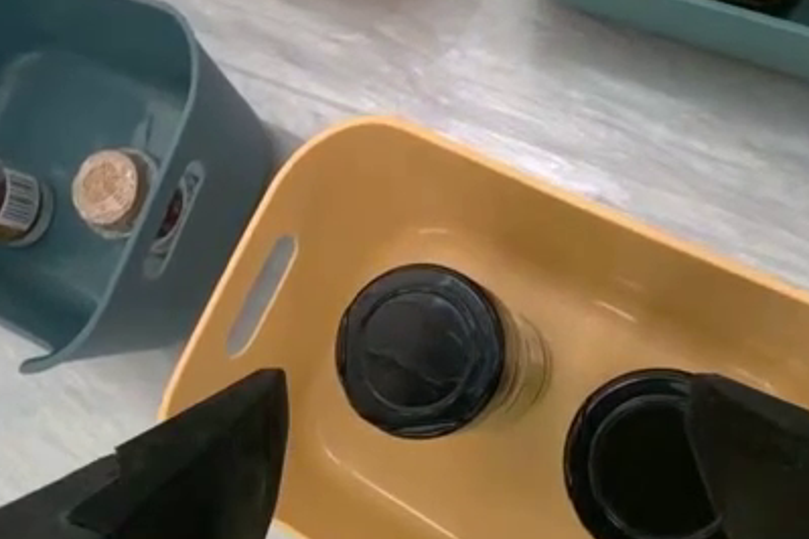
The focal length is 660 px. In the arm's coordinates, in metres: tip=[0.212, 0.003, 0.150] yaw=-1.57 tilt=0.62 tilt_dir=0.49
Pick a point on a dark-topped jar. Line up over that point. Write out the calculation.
Dark-topped jar: pixel (443, 355)
Spot straight below the gripper: (578, 400)
Offset right in the image ≈ -0.022 m
Offset up in the image ≈ 0.010 m
Image right, in the arm's axes = (cos(yaw), sin(yaw)) = (cos(-1.57), sin(-1.57)) = (0.001, -1.000)
Image up, in the arm's axes = (-sin(yaw), cos(yaw)) = (1.000, 0.001)
Move = offset right × image right + offset up × image up = -0.022 × (0.001, -1.000) + 0.010 × (1.000, 0.001) = (0.010, 0.022) m
New position = tip + move = (0.212, 0.003) + (0.010, 0.022) = (0.222, 0.025) m
Distance to move = √(0.010² + 0.022²) = 0.024 m
Lined up to begin with (within 0.02 m)? 0.024 ≥ 0.02, so no
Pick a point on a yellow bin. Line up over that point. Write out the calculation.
Yellow bin: pixel (436, 513)
Spot straight below the gripper: (578, 400)
Offset right in the image ≈ -0.055 m
Offset up in the image ≈ -0.043 m
Image right, in the arm's axes = (cos(yaw), sin(yaw)) = (cos(-1.57), sin(-1.57)) = (0.001, -1.000)
Image up, in the arm's axes = (-sin(yaw), cos(yaw)) = (1.000, 0.001)
Move = offset right × image right + offset up × image up = -0.055 × (0.001, -1.000) + (-0.043) × (1.000, 0.001) = (-0.043, 0.055) m
New position = tip + move = (0.212, 0.003) + (-0.043, 0.055) = (0.169, 0.058) m
Distance to move = √((-0.043)² + 0.055²) = 0.070 m
Lined up to begin with (within 0.02 m)? 0.070 ≥ 0.02, so no
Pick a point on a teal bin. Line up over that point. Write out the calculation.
Teal bin: pixel (45, 69)
Spot straight below the gripper: (578, 400)
Offset right in the image ≈ -0.272 m
Offset up in the image ≈ 0.172 m
Image right, in the arm's axes = (cos(yaw), sin(yaw)) = (cos(-1.57), sin(-1.57)) = (0.001, -1.000)
Image up, in the arm's axes = (-sin(yaw), cos(yaw)) = (1.000, 0.001)
Move = offset right × image right + offset up × image up = -0.272 × (0.001, -1.000) + 0.172 × (1.000, 0.001) = (0.172, 0.272) m
New position = tip + move = (0.212, 0.003) + (0.172, 0.272) = (0.384, 0.275) m
Distance to move = √(0.172² + 0.272²) = 0.322 m
Lined up to begin with (within 0.02 m)? 0.322 ≥ 0.02, so no
